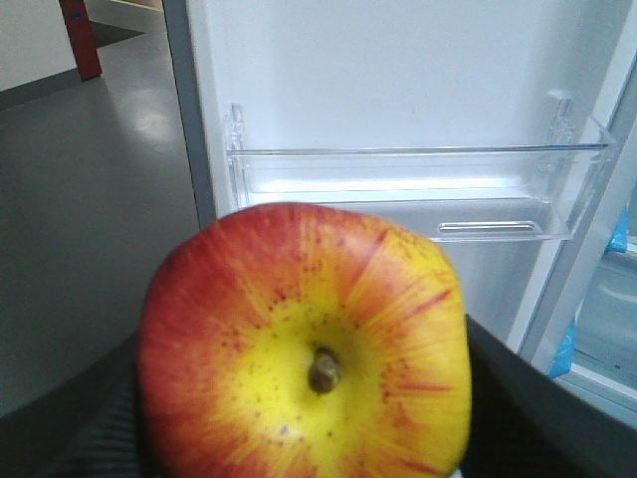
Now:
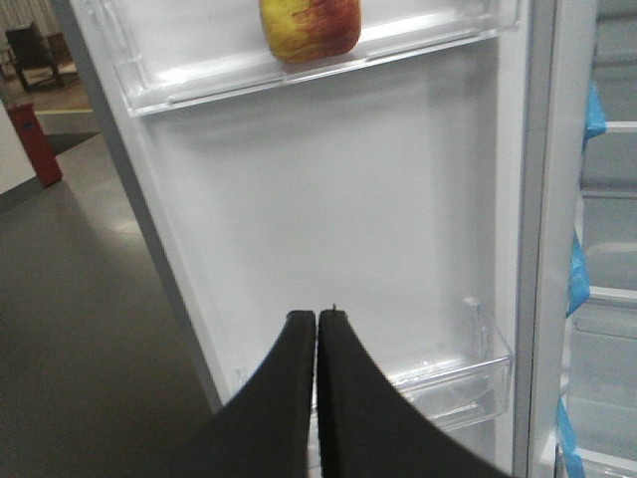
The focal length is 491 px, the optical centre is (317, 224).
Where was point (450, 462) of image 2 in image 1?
on the gripper
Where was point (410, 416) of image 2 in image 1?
on the gripper
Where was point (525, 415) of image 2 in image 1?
hidden
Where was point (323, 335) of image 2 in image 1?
on the gripper
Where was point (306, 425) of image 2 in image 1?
on the gripper
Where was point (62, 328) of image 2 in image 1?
[83, 233]
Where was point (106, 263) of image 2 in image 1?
[133, 177]
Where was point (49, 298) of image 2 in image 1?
[75, 199]
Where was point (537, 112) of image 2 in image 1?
[561, 261]
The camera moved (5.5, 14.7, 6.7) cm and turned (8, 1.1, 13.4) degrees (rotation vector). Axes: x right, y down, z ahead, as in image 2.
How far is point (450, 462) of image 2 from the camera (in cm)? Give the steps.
Match in image 1: it moves with the camera, so can't triangulate
Depth by eye ≈ 6.4 cm
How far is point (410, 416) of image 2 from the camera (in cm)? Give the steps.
Match in image 1: it moves with the camera, so can't triangulate
Depth by eye ≈ 7.4 cm
